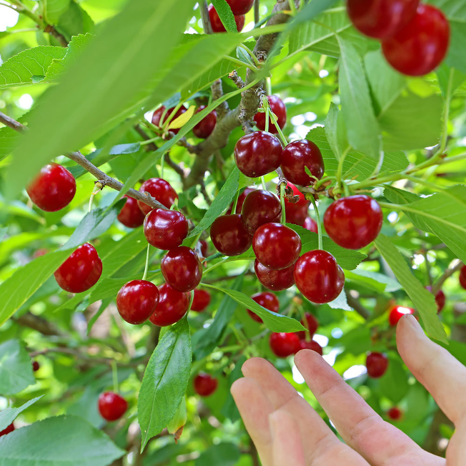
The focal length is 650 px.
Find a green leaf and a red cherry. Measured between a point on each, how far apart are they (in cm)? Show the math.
Green leaf: pixel (164, 381), depth: about 28.1 cm
Red cherry: pixel (419, 42), depth: about 17.5 cm
Offset across the image: about 14.0 cm
Depth offset = 28.1 - 17.5 = 10.6 cm
Distance = sqrt(offset across the image^2 + depth offset^2) = sqrt(14.0^2 + 10.6^2) = 17.6 cm
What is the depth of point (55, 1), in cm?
37.4
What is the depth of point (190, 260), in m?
0.268
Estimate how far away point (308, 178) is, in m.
0.251
